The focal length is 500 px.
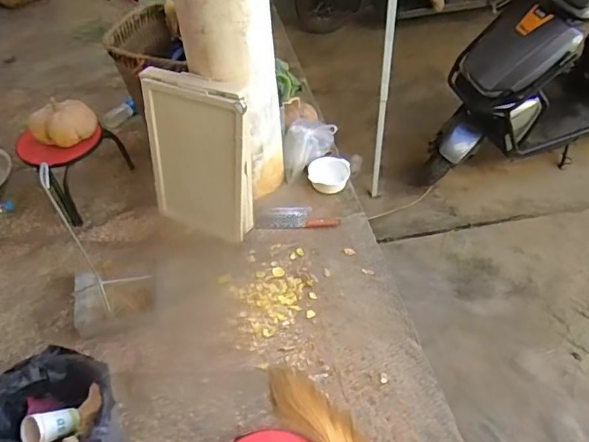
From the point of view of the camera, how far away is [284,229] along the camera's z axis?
183.4 cm

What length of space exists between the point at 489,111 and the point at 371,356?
1.425 meters

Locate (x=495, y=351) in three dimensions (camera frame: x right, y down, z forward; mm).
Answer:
(876, 569, 2156)

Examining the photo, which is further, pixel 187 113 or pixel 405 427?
pixel 187 113

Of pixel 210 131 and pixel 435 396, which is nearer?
pixel 435 396

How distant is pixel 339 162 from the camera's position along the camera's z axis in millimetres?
2003

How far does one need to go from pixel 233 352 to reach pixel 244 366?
0.204ft

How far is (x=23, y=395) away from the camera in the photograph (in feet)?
4.009

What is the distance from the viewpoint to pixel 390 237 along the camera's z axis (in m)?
2.592

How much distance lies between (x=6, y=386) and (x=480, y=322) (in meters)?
1.824

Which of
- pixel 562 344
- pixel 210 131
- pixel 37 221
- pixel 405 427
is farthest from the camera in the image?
pixel 562 344

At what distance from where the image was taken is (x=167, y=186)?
1779 millimetres

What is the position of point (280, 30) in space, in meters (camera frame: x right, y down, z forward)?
(-0.073, -1.000, 2.657)

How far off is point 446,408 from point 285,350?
48.8 cm

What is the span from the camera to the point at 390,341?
1.540 meters

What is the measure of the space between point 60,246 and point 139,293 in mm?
338

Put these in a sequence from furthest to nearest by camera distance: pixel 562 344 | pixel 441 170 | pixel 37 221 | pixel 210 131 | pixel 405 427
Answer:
1. pixel 441 170
2. pixel 562 344
3. pixel 37 221
4. pixel 210 131
5. pixel 405 427

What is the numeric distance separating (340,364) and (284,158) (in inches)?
33.46

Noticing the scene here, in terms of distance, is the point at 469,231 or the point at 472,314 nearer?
the point at 472,314

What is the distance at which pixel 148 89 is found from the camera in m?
1.588

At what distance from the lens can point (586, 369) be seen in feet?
6.689

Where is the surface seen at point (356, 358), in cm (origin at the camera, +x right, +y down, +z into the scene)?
(18.7, 41.4, 150.7)

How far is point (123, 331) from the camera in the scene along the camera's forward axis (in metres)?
1.634
